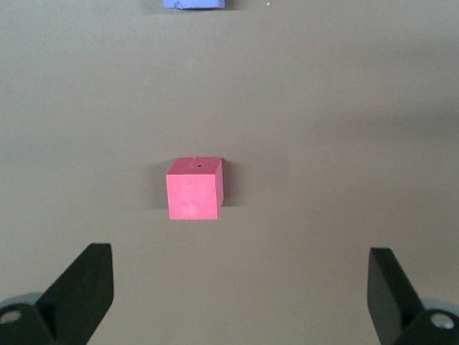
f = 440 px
Scanning the gripper left-to-right across the camera view, does it line up with the red block @ (194, 178) after or before crossing where it is now? -> Before
To get farther from the red block @ (194, 178), which way should the gripper slide sideways in the camera's view, left or right? -> Right
